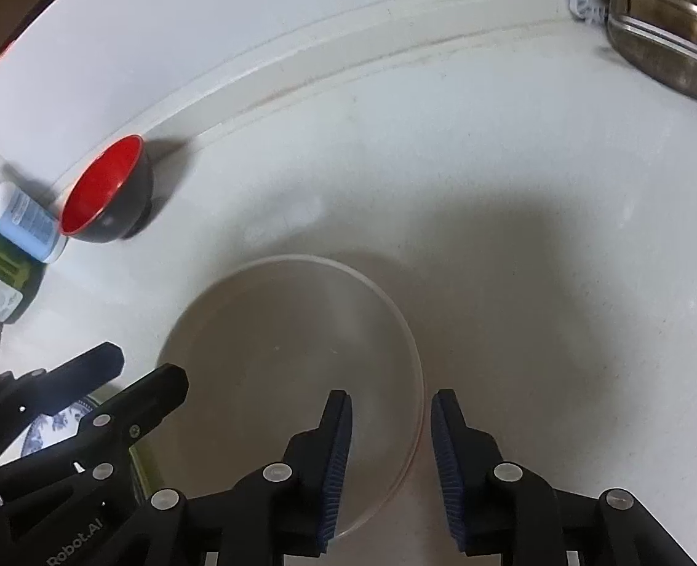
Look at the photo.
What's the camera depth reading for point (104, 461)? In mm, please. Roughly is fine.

88

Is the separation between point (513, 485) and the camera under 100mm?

yes

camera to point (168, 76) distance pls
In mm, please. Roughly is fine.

328

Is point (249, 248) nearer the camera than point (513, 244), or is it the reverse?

point (513, 244)

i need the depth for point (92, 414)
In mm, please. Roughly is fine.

103

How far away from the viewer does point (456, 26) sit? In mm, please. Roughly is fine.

333

